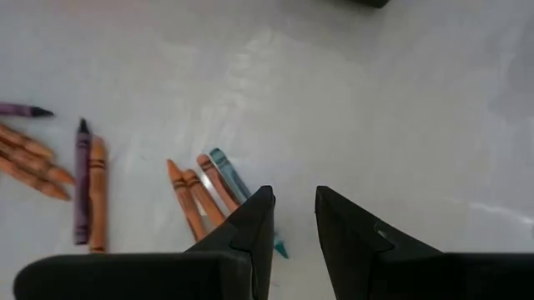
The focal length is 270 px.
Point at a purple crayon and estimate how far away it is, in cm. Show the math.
Pixel: (82, 232)
Edges: (81, 244), (83, 118)
Size in pixels = √((83 - 81)² + (244 - 118)²) = 126 px
Physical size ≈ 9.1 cm
Distance = focal length · physical size / size in pixels = 270 · 9.1 / 126 = 19.5 cm
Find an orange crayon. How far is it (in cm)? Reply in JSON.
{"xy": [188, 204], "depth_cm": 18.5}
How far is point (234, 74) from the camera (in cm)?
21.8
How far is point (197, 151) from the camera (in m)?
0.202
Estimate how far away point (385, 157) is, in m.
0.206
